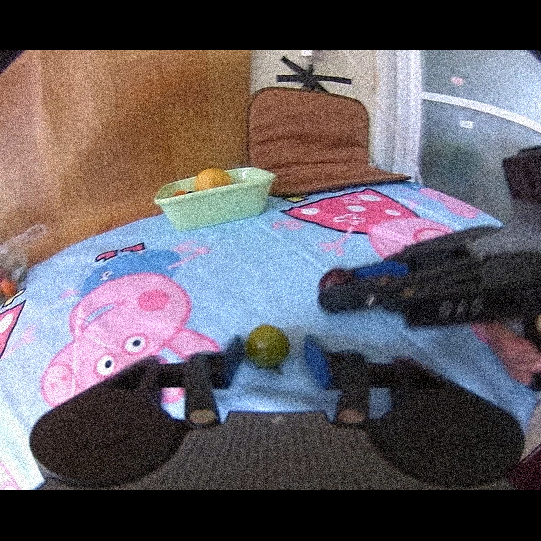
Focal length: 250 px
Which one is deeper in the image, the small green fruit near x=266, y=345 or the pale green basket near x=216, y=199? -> The pale green basket.
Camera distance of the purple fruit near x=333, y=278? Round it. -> About 17 cm.
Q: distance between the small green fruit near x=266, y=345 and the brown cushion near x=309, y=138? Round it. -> About 53 cm.
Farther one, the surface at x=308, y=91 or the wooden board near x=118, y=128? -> The surface at x=308, y=91.
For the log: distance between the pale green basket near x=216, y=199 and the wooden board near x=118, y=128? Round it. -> About 26 cm.
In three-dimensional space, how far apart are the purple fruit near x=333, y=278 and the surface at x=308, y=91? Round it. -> About 51 cm.
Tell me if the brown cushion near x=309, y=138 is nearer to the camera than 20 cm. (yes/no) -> No.
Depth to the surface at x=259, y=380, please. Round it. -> About 14 cm.
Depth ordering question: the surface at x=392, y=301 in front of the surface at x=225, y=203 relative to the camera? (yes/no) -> Yes.
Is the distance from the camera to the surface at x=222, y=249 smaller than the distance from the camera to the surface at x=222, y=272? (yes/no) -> No.
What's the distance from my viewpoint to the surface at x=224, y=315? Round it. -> About 19 cm.
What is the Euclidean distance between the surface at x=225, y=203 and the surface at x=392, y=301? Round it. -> About 25 cm.
